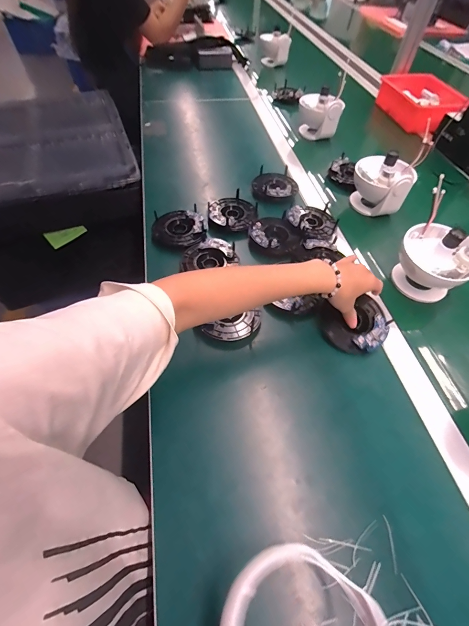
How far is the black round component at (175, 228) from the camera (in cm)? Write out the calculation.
Edges: (151, 228), (206, 228)
Real size ~ 10.4 cm
Size in the image = 206 - 151 = 55 px
Focal length ~ 300 px
Distance = focal length * real size / size in the image = 300 * 10.4 / 55 = 56.7 cm
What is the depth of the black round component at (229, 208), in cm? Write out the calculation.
Edges: (207, 211), (257, 211)
Real size ~ 9.9 cm
Size in the image = 257 - 207 = 50 px
Distance = focal length * real size / size in the image = 300 * 9.9 / 50 = 59.4 cm
